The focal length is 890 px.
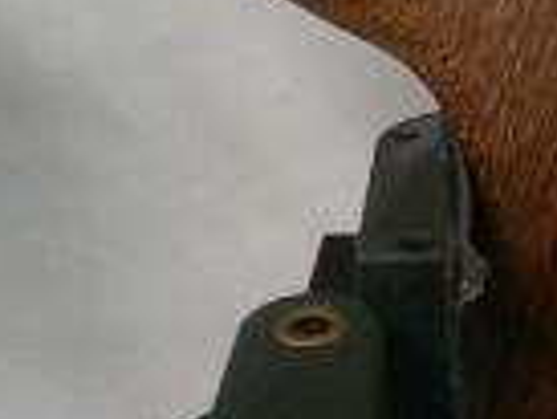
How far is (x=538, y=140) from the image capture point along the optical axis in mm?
78

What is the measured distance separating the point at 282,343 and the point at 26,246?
0.630ft

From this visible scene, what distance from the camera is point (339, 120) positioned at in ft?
0.828

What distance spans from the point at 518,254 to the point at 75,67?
8.79 inches

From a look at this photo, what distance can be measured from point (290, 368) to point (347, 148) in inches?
7.30

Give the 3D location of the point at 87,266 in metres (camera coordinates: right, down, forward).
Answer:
(-0.047, 0.014, 0.240)

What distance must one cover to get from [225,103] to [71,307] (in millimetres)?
72

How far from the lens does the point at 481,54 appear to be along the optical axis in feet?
0.254

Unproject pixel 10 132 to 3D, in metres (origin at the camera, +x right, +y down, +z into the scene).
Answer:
(-0.075, -0.023, 0.272)

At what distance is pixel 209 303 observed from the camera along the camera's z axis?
0.744 feet

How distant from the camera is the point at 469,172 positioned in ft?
0.268

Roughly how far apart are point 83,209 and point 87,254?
15mm

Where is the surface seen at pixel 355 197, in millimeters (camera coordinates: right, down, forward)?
(21, -3, 236)

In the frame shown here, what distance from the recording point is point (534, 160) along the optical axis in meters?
0.079

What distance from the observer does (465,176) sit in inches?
3.18

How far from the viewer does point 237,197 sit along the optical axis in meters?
0.244

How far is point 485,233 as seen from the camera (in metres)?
0.082
